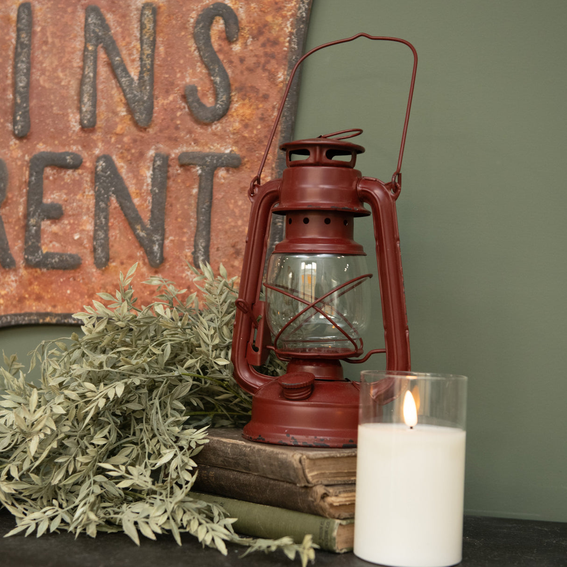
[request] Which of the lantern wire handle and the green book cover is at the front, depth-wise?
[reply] The green book cover
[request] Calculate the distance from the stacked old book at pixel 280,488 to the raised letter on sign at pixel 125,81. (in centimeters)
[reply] About 44.1 cm
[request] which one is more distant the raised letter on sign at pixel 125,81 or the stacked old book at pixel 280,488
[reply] The raised letter on sign
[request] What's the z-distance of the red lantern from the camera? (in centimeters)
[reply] About 81.4 cm
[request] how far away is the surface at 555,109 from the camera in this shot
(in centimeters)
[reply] About 92.1 cm
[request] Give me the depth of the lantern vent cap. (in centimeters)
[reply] About 81.2 cm
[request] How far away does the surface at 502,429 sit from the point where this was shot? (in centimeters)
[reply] About 91.8 cm
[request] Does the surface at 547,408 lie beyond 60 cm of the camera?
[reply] Yes
